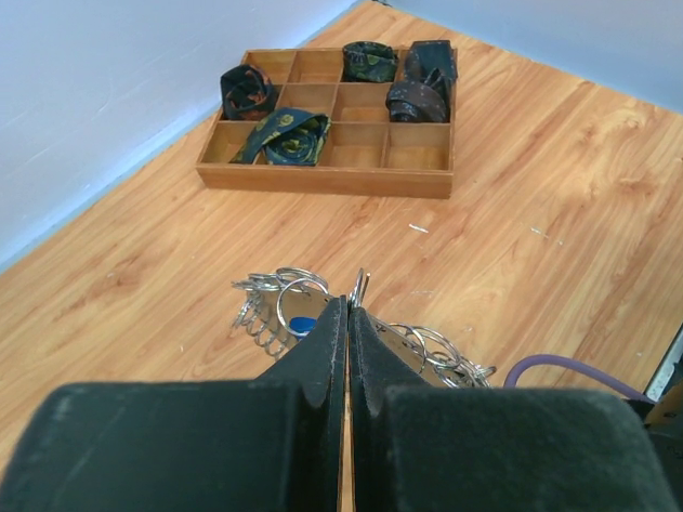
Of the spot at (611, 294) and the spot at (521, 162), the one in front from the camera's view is the spot at (611, 294).
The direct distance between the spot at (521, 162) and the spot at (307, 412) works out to 60.4 cm.
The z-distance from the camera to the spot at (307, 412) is 4.2 cm.
